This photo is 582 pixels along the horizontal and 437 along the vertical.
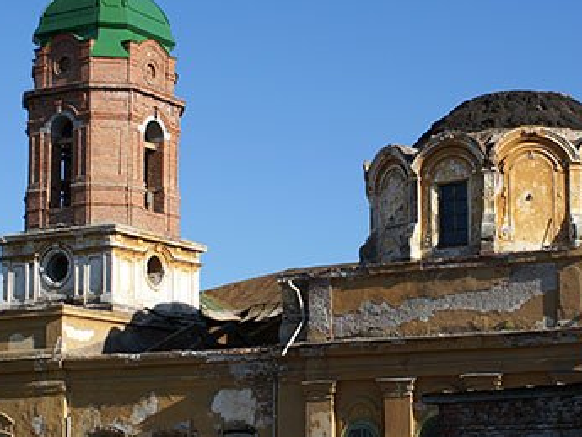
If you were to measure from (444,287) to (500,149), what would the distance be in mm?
2945

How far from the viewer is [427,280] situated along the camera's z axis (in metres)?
32.4

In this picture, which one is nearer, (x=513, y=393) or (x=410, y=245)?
(x=513, y=393)

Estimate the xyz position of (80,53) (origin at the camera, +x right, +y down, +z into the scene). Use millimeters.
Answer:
(-4995, -3916, 40371)

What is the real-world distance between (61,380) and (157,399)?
259cm

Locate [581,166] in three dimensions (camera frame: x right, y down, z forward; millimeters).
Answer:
(5520, -995, 32499)

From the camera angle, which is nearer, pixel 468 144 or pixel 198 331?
pixel 468 144

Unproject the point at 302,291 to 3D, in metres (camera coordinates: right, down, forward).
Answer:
(0.23, 1.44, 34.02)

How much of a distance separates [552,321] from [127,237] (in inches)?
463

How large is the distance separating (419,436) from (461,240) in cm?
404

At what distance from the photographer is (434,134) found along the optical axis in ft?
113

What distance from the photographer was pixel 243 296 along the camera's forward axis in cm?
5267

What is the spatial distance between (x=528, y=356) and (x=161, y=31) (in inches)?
596

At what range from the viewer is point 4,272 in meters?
40.0

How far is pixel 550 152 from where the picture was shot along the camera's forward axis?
107 feet

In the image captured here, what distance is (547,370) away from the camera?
30354 millimetres

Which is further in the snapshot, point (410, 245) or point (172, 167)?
point (172, 167)

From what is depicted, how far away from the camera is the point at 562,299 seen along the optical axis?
3082cm

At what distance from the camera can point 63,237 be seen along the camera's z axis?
3920 centimetres

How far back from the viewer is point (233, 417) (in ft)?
113

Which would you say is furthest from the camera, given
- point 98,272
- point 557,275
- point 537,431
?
point 98,272

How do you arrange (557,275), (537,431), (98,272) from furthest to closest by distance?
(98,272), (557,275), (537,431)

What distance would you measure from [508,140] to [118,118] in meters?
10.8
